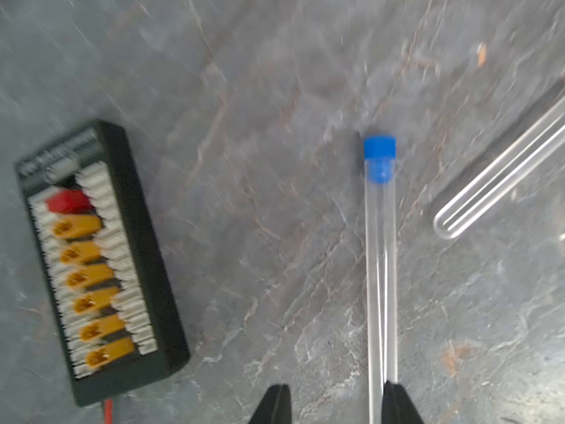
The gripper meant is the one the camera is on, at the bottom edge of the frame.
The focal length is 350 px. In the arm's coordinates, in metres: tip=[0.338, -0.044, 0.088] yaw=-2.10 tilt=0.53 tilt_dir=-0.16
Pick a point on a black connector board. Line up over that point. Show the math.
Black connector board: at (120, 329)
Going straight down, the gripper lands at: (367, 320)
Error right in the image ~ -0.136 m
Error up in the image ~ -0.008 m
Image right, in the arm's axes = (cos(yaw), sin(yaw)) = (cos(-2.10), sin(-2.10)) = (-0.505, -0.863)
Image up, in the arm's axes = (-sin(yaw), cos(yaw)) = (0.863, -0.505)
Move = error right * image right + error up * image up = -0.136 * (-0.505, -0.863) + (-0.008) * (0.863, -0.505) = (0.062, 0.121) m
Goal = tip + move = (0.338, -0.044) + (0.062, 0.121) = (0.400, 0.077) m
Distance to move = sqrt(0.062**2 + 0.121**2) = 0.136 m
Lined up already (within 0.02 m)? 0.136 >= 0.02, so no
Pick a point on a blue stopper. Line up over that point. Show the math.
Blue stopper: at (381, 144)
Going straight down, the gripper lands at: (367, 320)
Error right in the image ~ 0.008 m
Error up in the image ~ 0.083 m
Image right, in the arm's axes = (cos(yaw), sin(yaw)) = (cos(-2.10), sin(-2.10)) = (-0.505, -0.863)
Image up, in the arm's axes = (-sin(yaw), cos(yaw)) = (0.863, -0.505)
Move = error right * image right + error up * image up = 0.008 * (-0.505, -0.863) + 0.083 * (0.863, -0.505) = (0.068, -0.049) m
Goal = tip + move = (0.338, -0.044) + (0.068, -0.049) = (0.406, -0.093) m
Distance to move = sqrt(0.068**2 + (-0.049)**2) = 0.084 m
Lined up already (within 0.02 m)? 0.084 >= 0.02, so no
